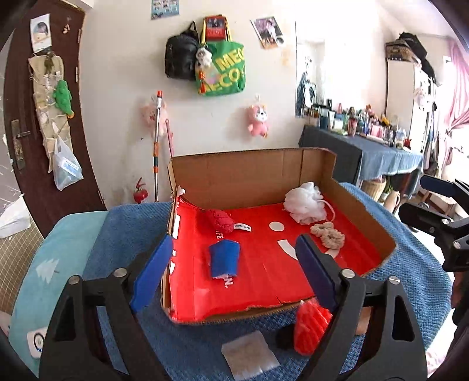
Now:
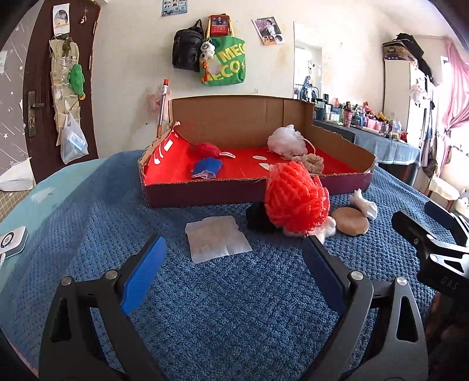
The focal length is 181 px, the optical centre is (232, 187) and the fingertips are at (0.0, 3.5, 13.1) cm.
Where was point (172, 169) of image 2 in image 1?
[188, 266]
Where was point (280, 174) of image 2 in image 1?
[310, 319]
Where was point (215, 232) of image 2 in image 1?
[250, 356]
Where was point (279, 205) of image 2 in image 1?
[305, 350]
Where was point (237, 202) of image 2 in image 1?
[263, 316]
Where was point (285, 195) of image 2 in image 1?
[311, 345]
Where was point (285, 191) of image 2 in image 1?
[312, 343]
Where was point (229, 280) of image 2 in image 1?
out of view
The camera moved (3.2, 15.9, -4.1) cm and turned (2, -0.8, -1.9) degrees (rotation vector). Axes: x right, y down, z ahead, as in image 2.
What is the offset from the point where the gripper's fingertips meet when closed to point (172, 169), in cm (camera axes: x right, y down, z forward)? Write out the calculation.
Match in image 1: (188, 266)
Lens distortion: too large to triangulate
Estimated depth ≈ 28.1 cm
Right of the camera ≈ -9.7 cm
Down from the camera ≈ -2.8 cm
From the fingertips = (right, down, depth) - fingertips = (-9.7, -2.8, 28.1) - (0.0, 3.5, 13.1) = (-9.7, -6.3, 15.0) cm
Between the fingers? no
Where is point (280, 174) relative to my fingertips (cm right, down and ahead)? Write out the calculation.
Match in image 1: (310, 319)
Lens distortion: too large to triangulate
Estimated depth ≈ 17.0 cm
Right of the camera = (x - centre x) × depth / focal length = (280 - 232) × 17.0 / 181 = 4.5 cm
Down from the camera = (y - centre y) × depth / focal length = (174 - 187) × 17.0 / 181 = -1.2 cm
From the fingertips = (right, down, depth) - fingertips = (4.5, -1.2, 17.0) - (0.0, 3.5, 13.1) = (4.5, -4.7, 3.9) cm
Between the fingers? no
